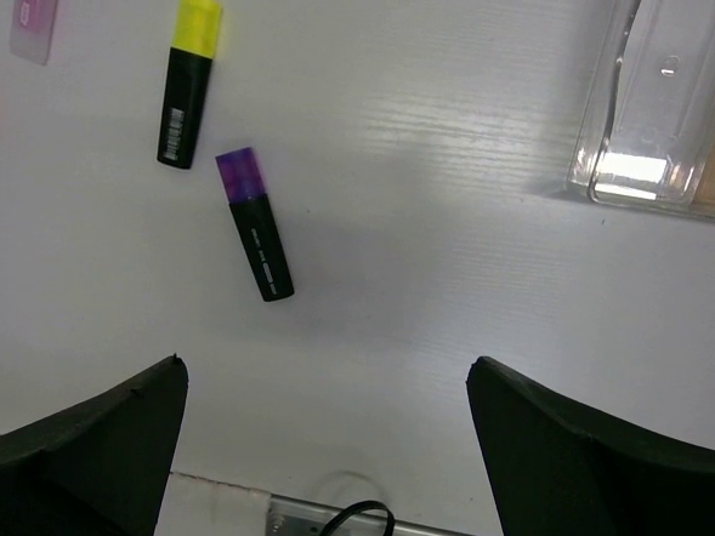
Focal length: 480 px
Which side of centre would the yellow-capped highlighter seen at (193, 51) appear on in a copy of this photo wrongly mirrored left-to-right twice, right or left?
Left.
Sweeping a ruler's edge bottom-to-top across the picture, which object does it meet first, the yellow-capped highlighter seen at (193, 51) or the purple highlighter seen at (238, 169)?
The purple highlighter.
If the purple highlighter seen at (238, 169) were pushed to the right in the image, would it end up nearer the photo's centre?
Yes.
With y measured downward from the top of the image, whose center has the lower y number, the purple highlighter seen at (238, 169) or the yellow-capped highlighter seen at (193, 51)?
The yellow-capped highlighter.
